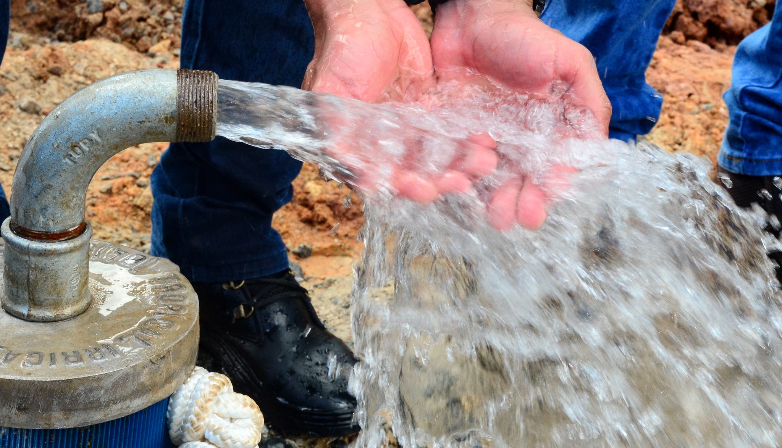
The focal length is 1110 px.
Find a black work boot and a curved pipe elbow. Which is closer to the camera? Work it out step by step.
Black work boot: at (278, 353), depth ≈ 118.6 cm
Curved pipe elbow: at (102, 139), depth ≈ 81.5 cm
Compare the depths: 81.5 < 118.6
Closer to the camera: curved pipe elbow
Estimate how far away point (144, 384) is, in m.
0.83
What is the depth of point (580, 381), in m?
1.15
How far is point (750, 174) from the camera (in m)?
1.60
